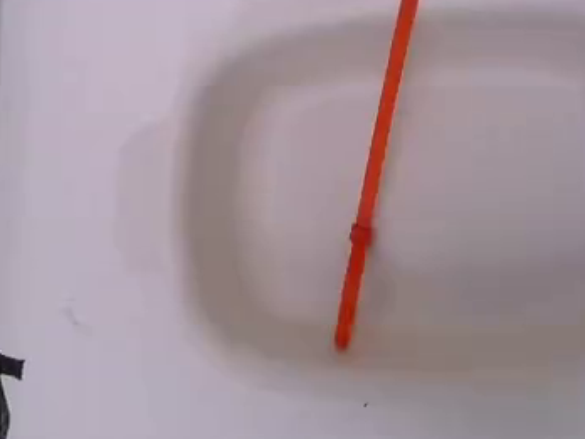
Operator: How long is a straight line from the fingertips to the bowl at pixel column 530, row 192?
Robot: About 7.5 inches
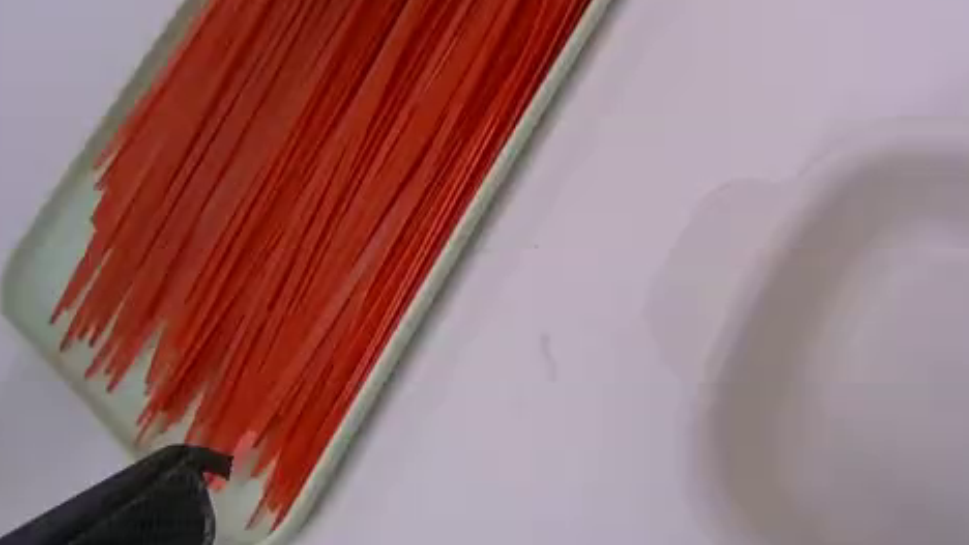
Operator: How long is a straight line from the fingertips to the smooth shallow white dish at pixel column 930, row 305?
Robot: About 7.4 inches
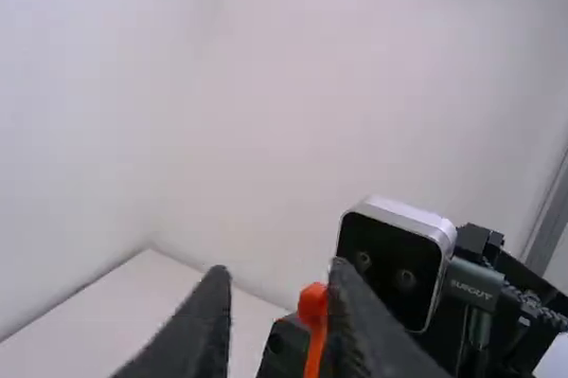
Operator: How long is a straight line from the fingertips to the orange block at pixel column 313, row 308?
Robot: About 0.4 inches
